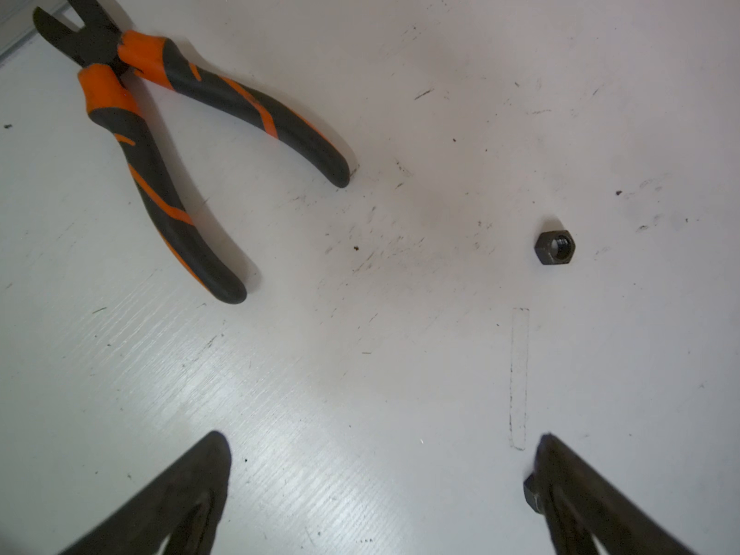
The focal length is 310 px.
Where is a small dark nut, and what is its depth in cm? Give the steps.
Position in the image: (555, 247)
Opposite edges: (534, 249), (574, 246)
Size in the image = √((574 - 534)² + (249 - 246)²) = 40 px
Actual size ≈ 2.4 cm
Depth = focal length · actual size / size in the image = 310 · 2.4 / 40 = 18.6 cm
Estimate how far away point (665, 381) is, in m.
0.233
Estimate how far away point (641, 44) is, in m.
0.222
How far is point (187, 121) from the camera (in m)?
0.164
